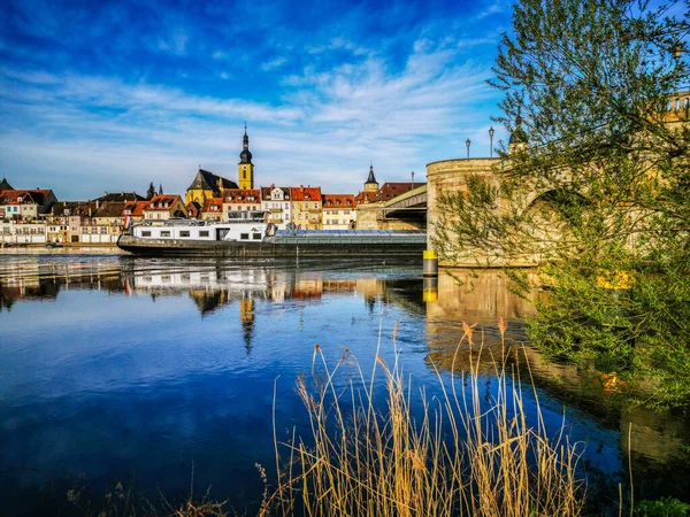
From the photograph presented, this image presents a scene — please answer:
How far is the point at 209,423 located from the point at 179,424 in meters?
0.40

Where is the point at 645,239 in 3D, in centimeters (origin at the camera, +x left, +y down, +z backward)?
(-342, -22, -560)

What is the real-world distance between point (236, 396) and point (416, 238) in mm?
50151

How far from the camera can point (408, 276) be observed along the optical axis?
3008 centimetres

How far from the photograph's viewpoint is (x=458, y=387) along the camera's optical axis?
26.1ft

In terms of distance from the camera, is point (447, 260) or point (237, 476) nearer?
point (237, 476)

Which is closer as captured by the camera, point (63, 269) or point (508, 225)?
point (508, 225)

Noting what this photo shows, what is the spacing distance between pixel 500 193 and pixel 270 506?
18.6ft

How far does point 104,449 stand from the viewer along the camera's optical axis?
5938 millimetres

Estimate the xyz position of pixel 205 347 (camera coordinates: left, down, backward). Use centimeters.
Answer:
(312, 199, -1101)

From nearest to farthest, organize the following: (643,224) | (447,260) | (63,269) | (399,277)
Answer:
(643,224) → (447,260) → (399,277) → (63,269)

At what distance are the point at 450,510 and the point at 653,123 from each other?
4990 millimetres

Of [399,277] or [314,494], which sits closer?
[314,494]

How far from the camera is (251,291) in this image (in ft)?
71.4

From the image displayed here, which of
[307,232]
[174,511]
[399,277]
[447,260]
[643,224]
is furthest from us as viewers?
[307,232]

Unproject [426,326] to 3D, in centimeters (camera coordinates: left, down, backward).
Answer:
(-219, 185, -1333)

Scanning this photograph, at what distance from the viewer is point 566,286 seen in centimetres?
598

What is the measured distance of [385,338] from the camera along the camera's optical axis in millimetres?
11766

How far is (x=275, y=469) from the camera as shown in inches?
220

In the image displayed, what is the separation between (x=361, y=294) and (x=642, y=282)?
50.5 feet

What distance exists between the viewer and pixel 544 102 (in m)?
7.00

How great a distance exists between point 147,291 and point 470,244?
18227mm

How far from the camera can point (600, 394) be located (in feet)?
25.0
